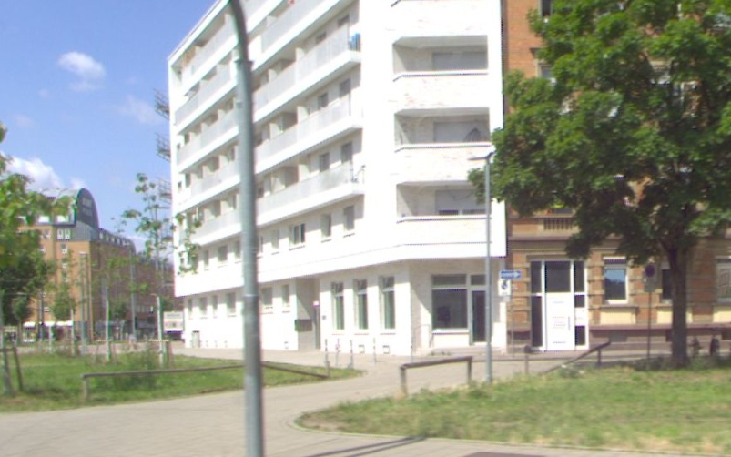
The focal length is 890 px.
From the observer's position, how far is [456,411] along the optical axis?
46.2 feet

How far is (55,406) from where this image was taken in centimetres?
1874

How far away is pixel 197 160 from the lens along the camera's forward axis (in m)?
64.7

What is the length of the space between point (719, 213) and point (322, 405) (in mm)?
9833

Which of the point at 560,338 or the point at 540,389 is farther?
the point at 560,338

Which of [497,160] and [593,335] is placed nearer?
[497,160]

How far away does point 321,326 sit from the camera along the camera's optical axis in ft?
163

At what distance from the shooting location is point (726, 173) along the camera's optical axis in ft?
69.2

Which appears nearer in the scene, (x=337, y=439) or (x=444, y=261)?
(x=337, y=439)

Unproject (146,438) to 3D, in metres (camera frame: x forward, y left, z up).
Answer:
(12.90, 3.01, -2.84)

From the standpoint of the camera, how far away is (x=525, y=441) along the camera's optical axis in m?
10.4

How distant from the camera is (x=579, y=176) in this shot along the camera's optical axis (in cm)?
2027

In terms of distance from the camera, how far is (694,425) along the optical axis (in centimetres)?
1129

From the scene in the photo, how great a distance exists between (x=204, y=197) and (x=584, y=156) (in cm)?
4563

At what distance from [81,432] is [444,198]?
2522cm

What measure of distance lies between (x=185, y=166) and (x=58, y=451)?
5658 centimetres

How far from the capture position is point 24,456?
12248 millimetres

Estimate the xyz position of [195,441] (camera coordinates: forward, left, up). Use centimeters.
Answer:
(1232, 225, -277)

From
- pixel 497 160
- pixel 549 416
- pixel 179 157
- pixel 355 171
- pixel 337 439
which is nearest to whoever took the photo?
pixel 337 439

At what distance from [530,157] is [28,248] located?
11525 mm

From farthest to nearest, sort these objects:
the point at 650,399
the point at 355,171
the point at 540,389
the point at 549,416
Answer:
the point at 355,171 > the point at 540,389 > the point at 650,399 > the point at 549,416

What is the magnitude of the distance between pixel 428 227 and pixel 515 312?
190 inches

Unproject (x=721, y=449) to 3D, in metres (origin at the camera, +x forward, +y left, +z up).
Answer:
(9.29, -3.94, -2.33)
